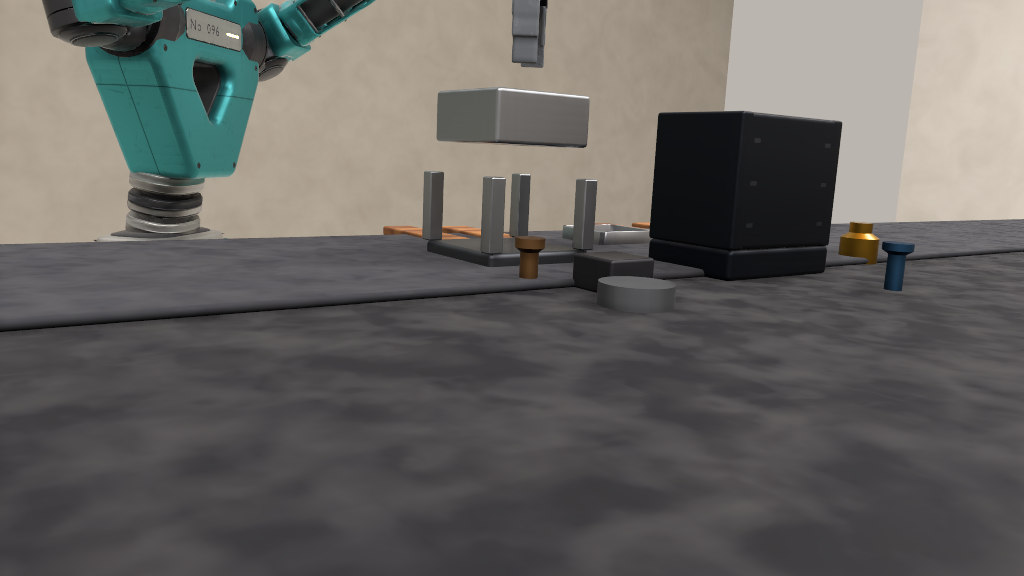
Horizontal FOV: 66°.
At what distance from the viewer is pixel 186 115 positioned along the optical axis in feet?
3.770

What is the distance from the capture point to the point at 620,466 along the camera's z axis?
291mm

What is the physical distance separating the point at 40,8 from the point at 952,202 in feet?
22.846

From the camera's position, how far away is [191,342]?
439 millimetres

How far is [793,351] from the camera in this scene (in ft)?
1.586

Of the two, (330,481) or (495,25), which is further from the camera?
(495,25)

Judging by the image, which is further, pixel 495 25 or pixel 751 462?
pixel 495 25

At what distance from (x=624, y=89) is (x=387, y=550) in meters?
8.678

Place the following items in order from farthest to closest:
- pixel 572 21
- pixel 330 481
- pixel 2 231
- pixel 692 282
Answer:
pixel 572 21 > pixel 2 231 > pixel 692 282 > pixel 330 481

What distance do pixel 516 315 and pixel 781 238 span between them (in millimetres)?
360

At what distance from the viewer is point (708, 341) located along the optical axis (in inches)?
19.67

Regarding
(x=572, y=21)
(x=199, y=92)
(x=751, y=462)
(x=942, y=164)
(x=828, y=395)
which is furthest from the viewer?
(x=572, y=21)

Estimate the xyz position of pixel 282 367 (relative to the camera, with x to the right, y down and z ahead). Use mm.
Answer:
(-116, 40, 398)

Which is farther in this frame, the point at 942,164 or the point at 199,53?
the point at 942,164

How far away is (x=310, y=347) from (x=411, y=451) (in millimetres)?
165

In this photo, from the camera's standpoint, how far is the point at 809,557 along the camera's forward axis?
0.230 m

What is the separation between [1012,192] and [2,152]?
733.2 centimetres

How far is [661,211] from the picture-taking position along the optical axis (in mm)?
814

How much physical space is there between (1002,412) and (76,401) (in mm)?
423

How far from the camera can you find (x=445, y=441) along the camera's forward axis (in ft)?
1.009

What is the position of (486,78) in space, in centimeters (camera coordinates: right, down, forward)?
(-24.3, -199.3, 749.6)

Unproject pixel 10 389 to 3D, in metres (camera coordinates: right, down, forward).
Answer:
(-0.220, 0.045, 0.345)

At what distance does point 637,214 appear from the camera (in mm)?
8937
